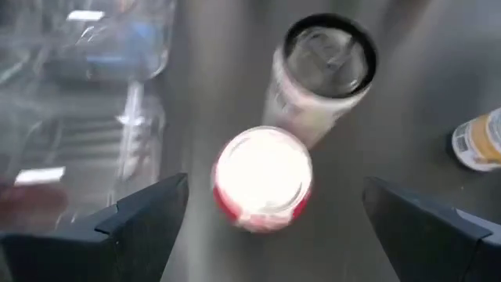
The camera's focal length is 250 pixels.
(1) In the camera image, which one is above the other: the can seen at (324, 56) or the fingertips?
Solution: the can seen at (324, 56)
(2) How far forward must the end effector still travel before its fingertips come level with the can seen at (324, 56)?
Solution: 5.4 centimetres
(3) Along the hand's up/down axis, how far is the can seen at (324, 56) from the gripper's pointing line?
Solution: up: 5.3 centimetres
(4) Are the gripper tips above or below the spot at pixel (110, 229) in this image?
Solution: above
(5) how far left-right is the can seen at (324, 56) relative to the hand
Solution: right: 3.0 centimetres
